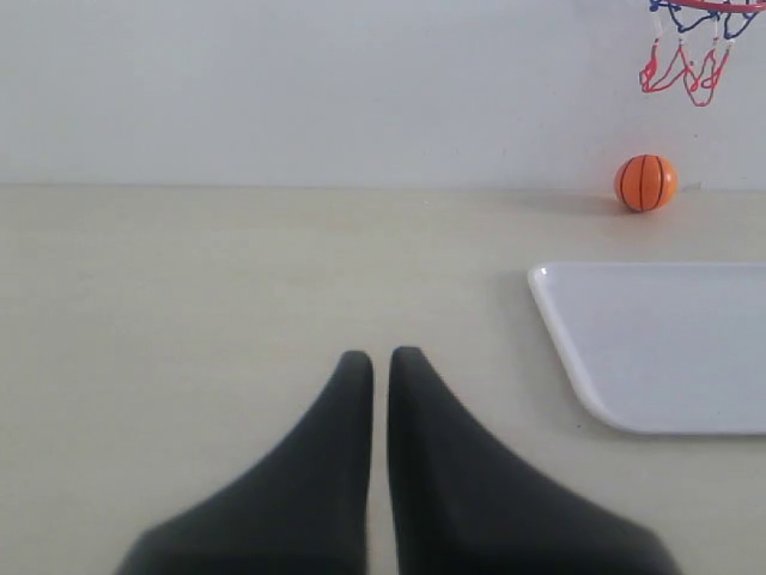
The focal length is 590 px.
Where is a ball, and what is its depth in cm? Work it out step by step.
Location: (645, 181)
Endpoints: (646, 155), (646, 211)
Span in pixels = 211 - 155 = 56 px
Real span ~ 6.0 cm
Depth = focal length * real span / span in pixels = 590 * 6.0 / 56 = 63.2 cm
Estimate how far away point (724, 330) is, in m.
0.46
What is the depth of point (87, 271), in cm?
53.0
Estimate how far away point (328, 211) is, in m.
0.65
